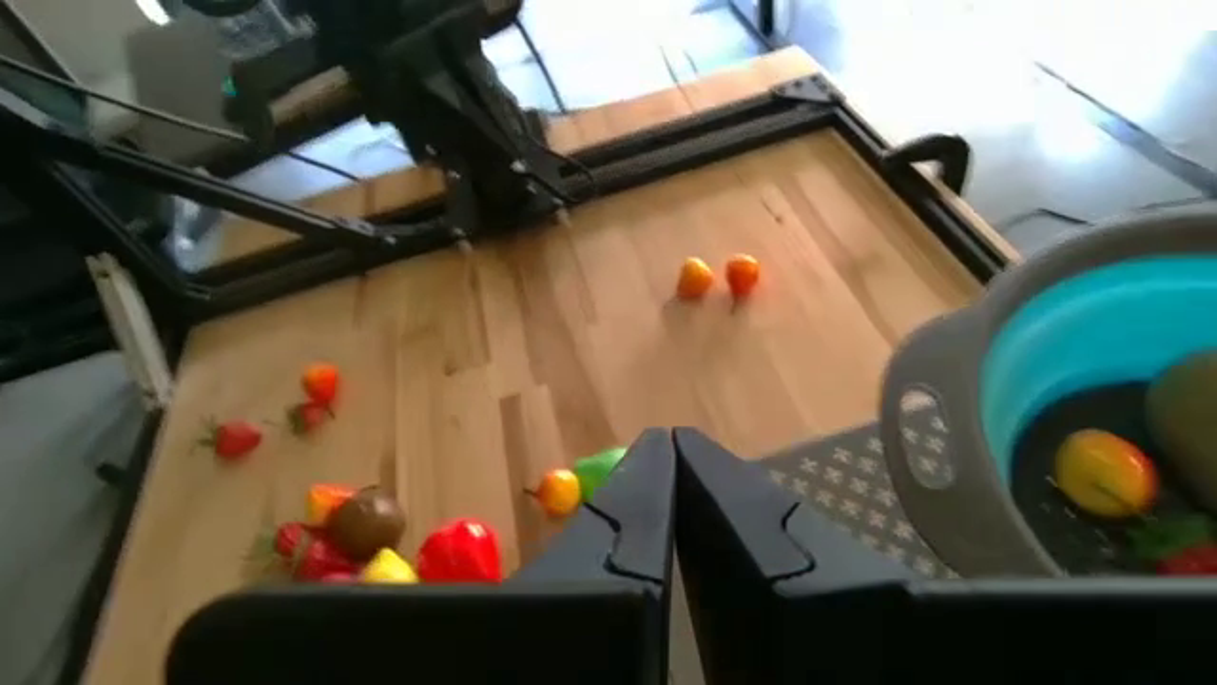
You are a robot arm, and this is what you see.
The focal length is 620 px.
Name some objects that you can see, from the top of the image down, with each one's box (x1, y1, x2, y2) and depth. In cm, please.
gray turquoise collapsible tub: [880, 204, 1217, 577], 24.3 cm
red strawberry: [300, 363, 338, 407], 53.1 cm
red strawberry: [287, 401, 329, 436], 52.4 cm
gray patterned mat: [761, 409, 958, 578], 27.5 cm
red strawberry: [200, 421, 262, 460], 51.3 cm
brown round fruit: [325, 487, 405, 563], 43.2 cm
yellow pepper: [359, 548, 418, 584], 40.0 cm

